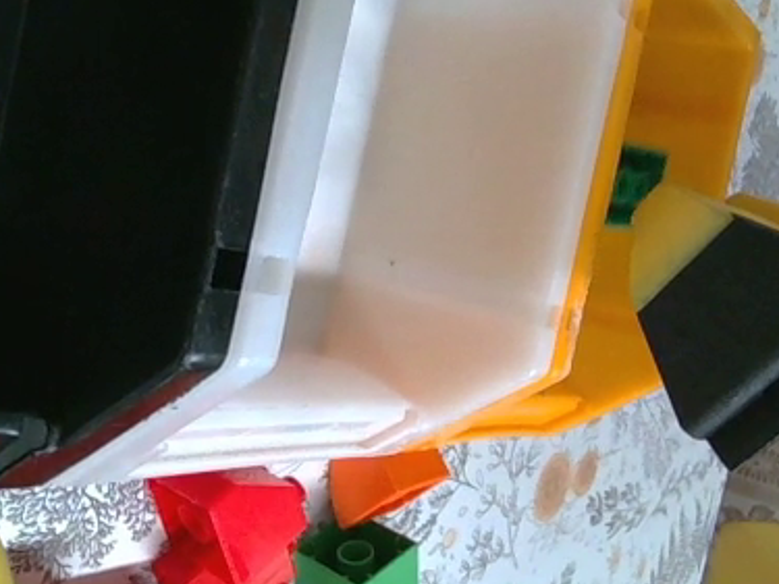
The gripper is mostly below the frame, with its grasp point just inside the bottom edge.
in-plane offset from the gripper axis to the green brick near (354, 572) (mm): right: 1, down: 146
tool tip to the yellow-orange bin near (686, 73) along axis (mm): 255
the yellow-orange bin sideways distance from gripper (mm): right: 134
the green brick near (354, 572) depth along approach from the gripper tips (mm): 136
